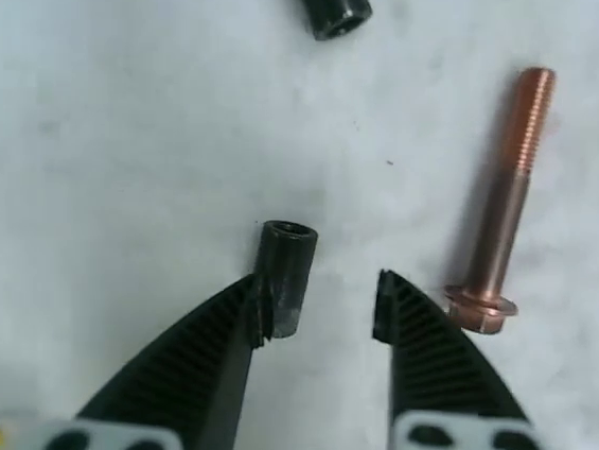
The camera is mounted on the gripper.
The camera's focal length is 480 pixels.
Input: Need depth of the copper bolt at x=505, y=206 from the camera. Give it in meters.
Output: 0.126 m
Input: i need the depth for the point at x=234, y=203
Give it in meters.
Output: 0.155 m
Input: Is the point at x=282, y=33 farther from the camera than the point at x=109, y=270? Return a boolean.
Output: False
